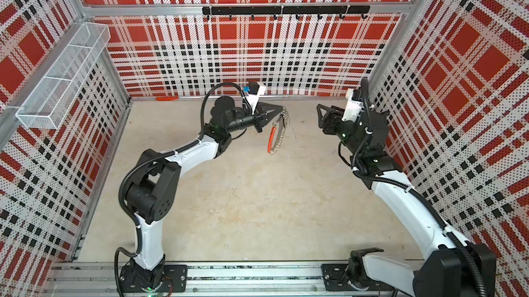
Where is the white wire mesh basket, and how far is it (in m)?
(48, 104), 0.703 m
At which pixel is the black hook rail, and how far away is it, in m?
(297, 10), 0.904 m
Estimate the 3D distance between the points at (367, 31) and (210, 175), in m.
0.855
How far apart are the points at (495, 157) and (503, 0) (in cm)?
39.4
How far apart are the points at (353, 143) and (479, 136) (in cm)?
36.9
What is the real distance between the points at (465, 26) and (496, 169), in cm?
41.1
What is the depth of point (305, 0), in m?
0.920
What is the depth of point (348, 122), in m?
0.688
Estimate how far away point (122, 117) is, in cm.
123.8
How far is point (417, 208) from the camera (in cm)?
47.4
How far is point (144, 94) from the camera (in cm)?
128.3
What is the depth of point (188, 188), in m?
0.944
